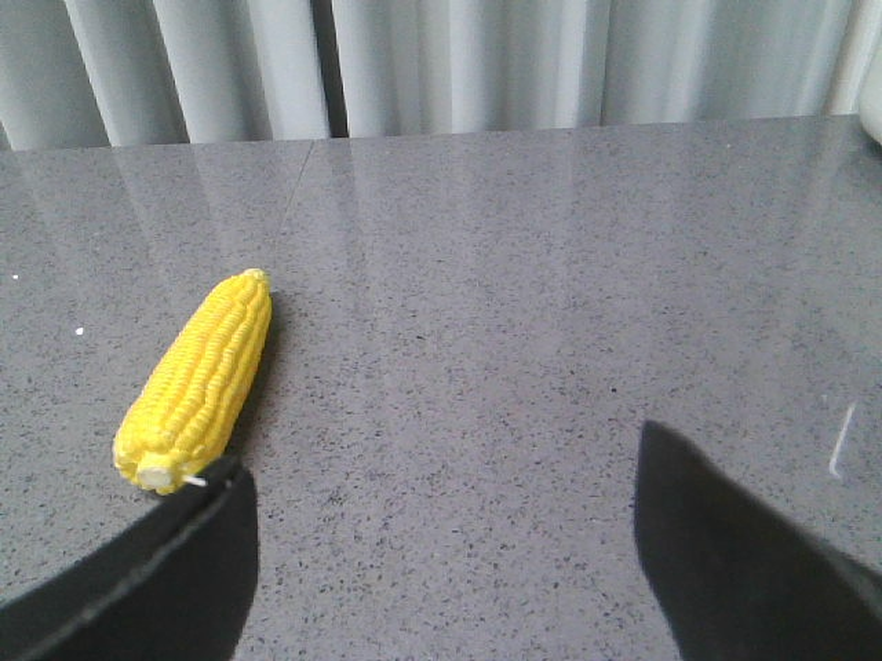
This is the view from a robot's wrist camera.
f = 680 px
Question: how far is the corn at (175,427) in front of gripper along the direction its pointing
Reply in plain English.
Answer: Projected onto the approach axis, the distance from the fingertips to the corn at (175,427) comes to 0.180 m.

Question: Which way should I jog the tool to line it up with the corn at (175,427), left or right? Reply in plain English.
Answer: Relative to the gripper, the corn at (175,427) is on the left.

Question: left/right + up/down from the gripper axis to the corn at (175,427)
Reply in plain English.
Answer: To line the gripper up with the corn at (175,427) in its own frame, it should move 0.126 m left and 0.090 m down.

